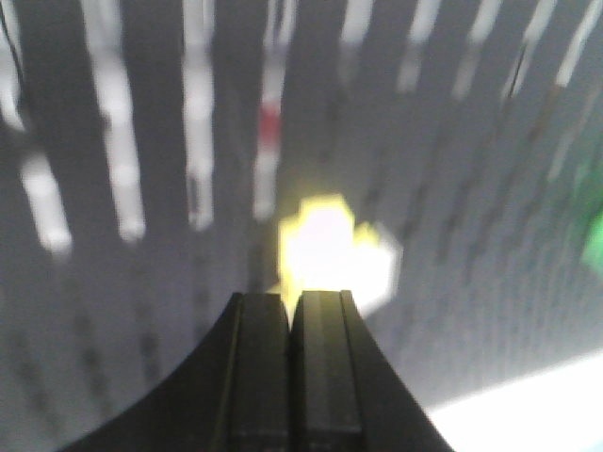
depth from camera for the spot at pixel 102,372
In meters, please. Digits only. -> 0.147
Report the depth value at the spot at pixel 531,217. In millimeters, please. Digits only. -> 178
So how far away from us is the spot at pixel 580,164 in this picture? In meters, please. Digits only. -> 0.165
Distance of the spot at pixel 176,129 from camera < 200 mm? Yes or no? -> yes
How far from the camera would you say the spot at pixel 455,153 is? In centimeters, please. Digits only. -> 13.9
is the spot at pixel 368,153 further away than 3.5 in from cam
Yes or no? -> yes
